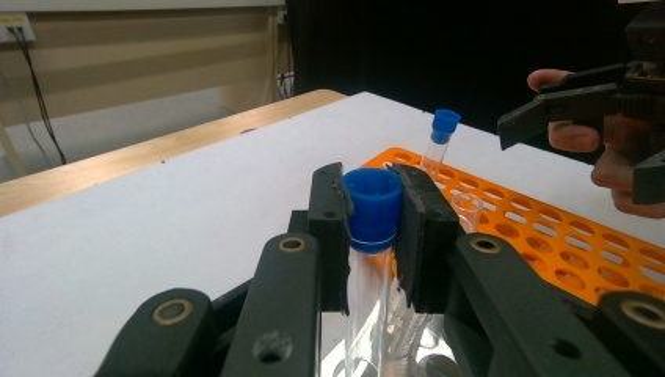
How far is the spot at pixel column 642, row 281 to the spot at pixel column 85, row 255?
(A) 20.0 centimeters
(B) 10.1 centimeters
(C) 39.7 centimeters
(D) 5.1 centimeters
C
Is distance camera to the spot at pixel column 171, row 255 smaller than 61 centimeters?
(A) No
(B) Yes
B
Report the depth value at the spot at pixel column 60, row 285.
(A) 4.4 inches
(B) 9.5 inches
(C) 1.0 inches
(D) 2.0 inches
B
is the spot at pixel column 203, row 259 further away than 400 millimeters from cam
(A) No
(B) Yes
A
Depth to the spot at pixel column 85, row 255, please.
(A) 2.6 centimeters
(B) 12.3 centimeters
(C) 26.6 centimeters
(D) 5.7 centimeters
C
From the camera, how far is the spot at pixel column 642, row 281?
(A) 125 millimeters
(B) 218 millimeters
B
